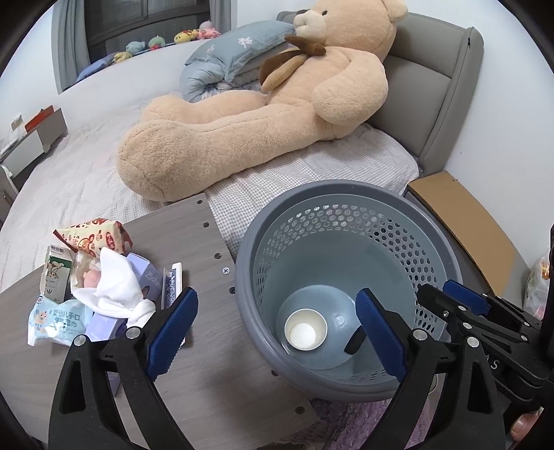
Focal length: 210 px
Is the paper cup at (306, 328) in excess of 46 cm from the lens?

No

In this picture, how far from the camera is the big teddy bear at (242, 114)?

Approx. 46.0 cm

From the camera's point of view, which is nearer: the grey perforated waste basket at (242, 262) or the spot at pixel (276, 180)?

The grey perforated waste basket at (242, 262)

